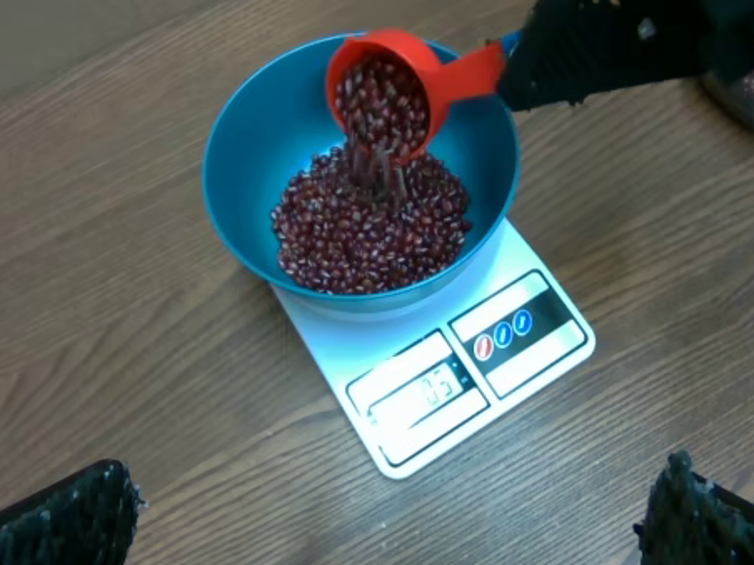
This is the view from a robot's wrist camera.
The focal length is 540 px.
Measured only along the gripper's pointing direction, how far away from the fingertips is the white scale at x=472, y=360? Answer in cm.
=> 20.6 centimetres
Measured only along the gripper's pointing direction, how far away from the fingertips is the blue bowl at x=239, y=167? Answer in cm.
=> 24.7 centimetres
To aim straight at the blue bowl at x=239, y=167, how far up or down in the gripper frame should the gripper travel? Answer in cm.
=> 0.3 centimetres up
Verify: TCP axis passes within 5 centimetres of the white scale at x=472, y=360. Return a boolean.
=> False
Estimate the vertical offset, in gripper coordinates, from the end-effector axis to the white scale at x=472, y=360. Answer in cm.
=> 10.3 centimetres down
